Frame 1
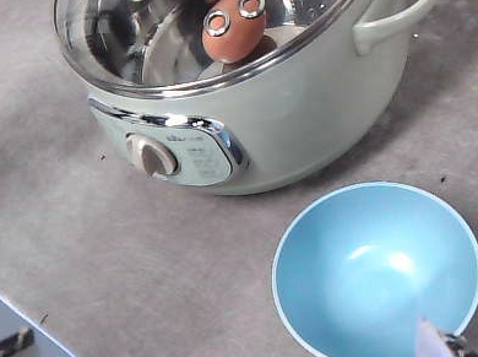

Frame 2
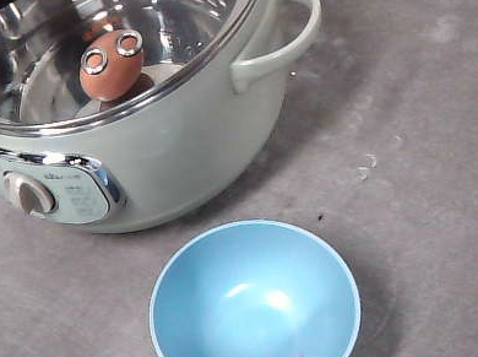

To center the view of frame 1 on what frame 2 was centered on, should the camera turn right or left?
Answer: Right.
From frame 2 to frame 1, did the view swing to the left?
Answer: Yes.
